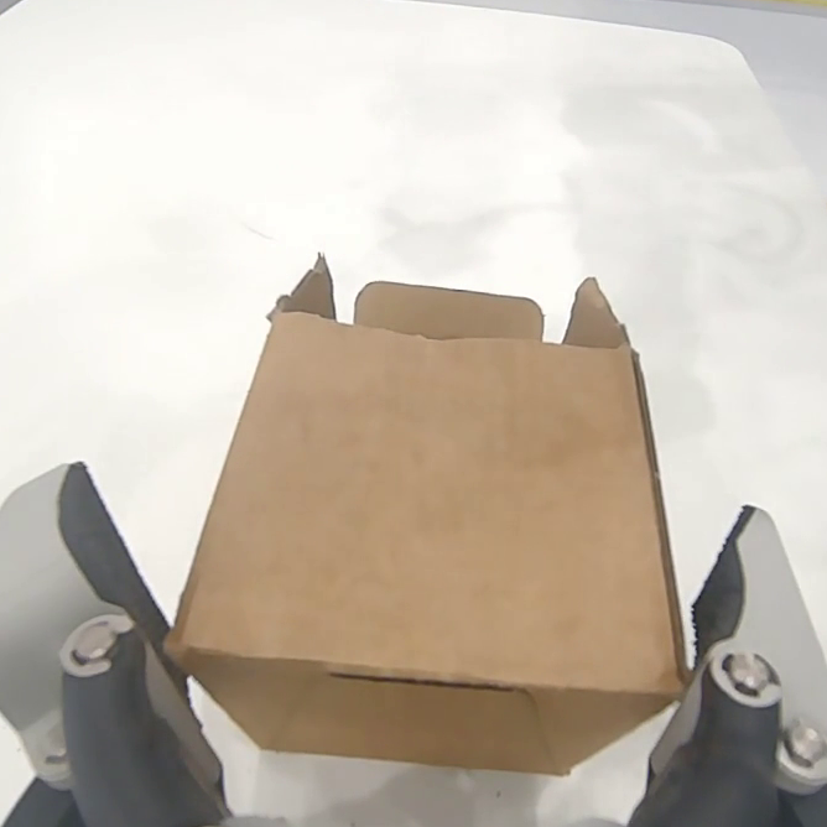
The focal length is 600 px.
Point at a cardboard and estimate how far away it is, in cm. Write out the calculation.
Pixel: (433, 565)
Opposite edges: (214, 500), (665, 533)
Apparent span = √((665 - 214)² + (533 - 500)²) = 452 px
True span ≈ 8.0 cm
Depth = focal length · true span / apparent span = 600 · 8.0 / 452 = 10.6 cm
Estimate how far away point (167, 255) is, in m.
0.274
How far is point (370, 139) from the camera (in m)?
0.342
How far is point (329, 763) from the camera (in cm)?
15.4
